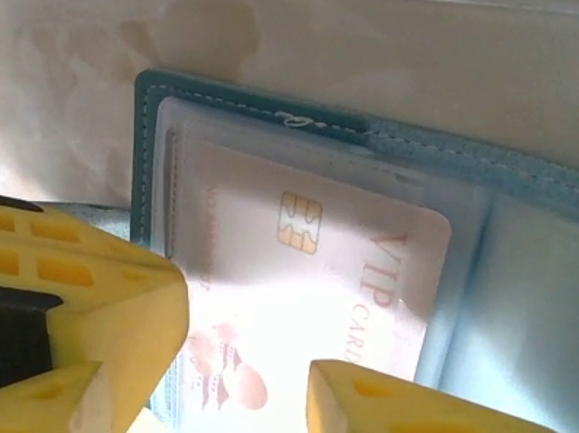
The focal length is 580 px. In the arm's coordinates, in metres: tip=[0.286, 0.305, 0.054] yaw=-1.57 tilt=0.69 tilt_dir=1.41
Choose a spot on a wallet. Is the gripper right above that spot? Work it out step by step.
Wallet: pixel (499, 277)
Spot straight below the gripper: (312, 298)
Gap right in the image: about 0.033 m
Gap up in the image: about 0.014 m
Image right, in the arm's axes = (cos(yaw), sin(yaw)) = (cos(-1.57), sin(-1.57)) = (0.001, -1.000)
Image up, in the arm's axes = (-sin(yaw), cos(yaw)) = (1.000, 0.001)
Move = gap right * image right + gap up * image up = 0.033 * (0.001, -1.000) + 0.014 * (1.000, 0.001) = (0.014, -0.033) m
Target = tip + move = (0.286, 0.305) + (0.014, -0.033) = (0.300, 0.272) m
Distance to move = sqrt(0.014^2 + (-0.033)^2) = 0.036 m
Lined up (within 0.02 m)? 0.036 >= 0.02, so no
